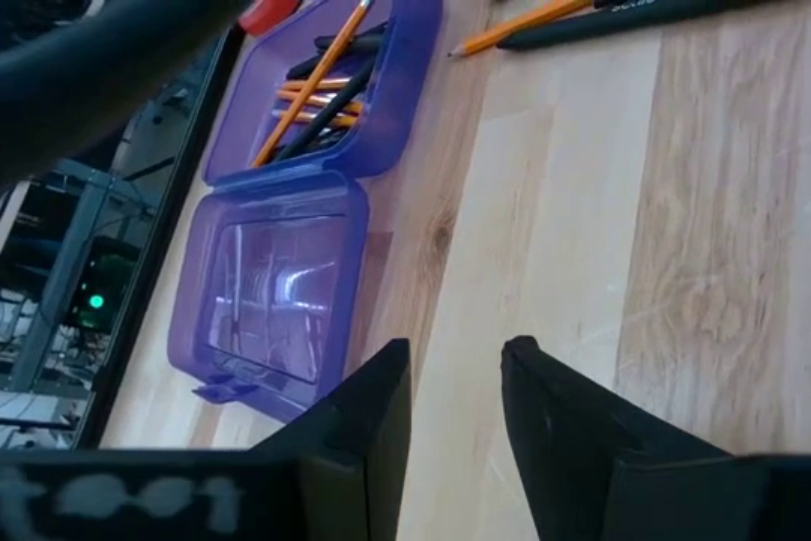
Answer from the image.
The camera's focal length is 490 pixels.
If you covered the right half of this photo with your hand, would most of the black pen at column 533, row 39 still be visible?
no
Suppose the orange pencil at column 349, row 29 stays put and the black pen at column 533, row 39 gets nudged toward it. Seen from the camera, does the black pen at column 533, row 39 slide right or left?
left
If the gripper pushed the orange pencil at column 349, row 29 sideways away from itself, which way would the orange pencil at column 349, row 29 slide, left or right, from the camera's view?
left
